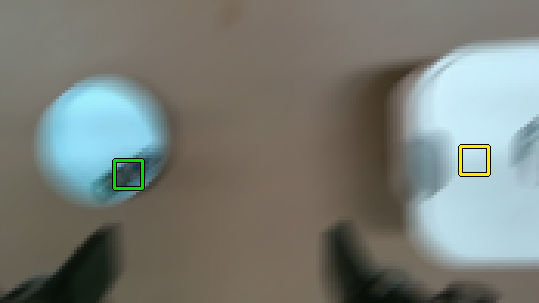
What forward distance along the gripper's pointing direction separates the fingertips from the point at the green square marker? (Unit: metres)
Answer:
0.348
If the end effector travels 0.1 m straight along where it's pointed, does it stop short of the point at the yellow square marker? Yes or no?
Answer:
Yes
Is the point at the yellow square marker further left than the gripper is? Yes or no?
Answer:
No
